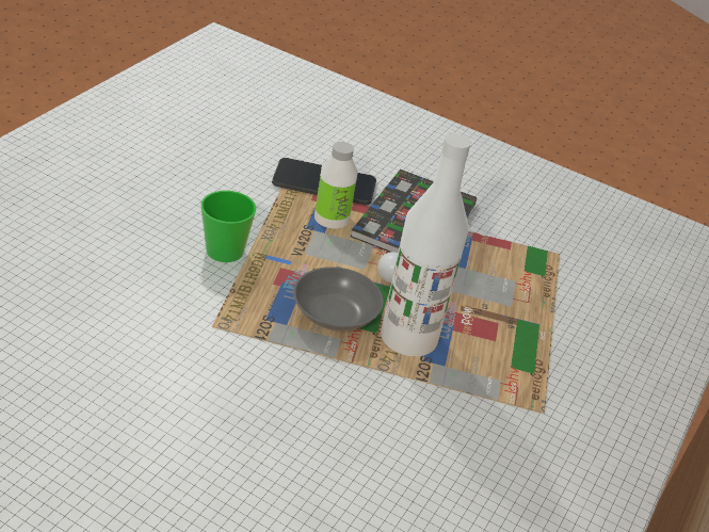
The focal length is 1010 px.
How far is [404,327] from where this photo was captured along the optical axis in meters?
1.266

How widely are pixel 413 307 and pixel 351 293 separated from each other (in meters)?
0.138

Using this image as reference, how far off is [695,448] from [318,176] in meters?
0.759

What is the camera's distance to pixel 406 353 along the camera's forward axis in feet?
4.232

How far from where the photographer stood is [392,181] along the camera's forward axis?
5.160 ft

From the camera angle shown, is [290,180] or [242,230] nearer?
[242,230]

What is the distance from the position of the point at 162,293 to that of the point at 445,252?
0.383 metres

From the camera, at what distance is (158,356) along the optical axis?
122.9cm

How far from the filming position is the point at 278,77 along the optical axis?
5.920 ft

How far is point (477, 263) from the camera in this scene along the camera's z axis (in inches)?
57.61

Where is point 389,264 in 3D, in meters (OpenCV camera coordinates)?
(0.048, -0.001, 1.373)

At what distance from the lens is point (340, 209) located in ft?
4.785

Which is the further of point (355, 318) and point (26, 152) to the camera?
point (26, 152)

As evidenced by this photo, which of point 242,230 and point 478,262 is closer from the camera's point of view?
point 242,230

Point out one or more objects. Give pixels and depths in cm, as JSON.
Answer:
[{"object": "bottle", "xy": [429, 257], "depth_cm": 119.2}, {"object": "bowl", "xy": [338, 297], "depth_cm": 135.4}, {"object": "cup", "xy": [226, 235], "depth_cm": 134.6}]

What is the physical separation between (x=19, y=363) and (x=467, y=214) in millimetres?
696

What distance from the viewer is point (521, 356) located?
132.3 centimetres

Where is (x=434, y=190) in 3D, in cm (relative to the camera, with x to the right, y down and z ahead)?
(9.2, -8.7, 116.7)
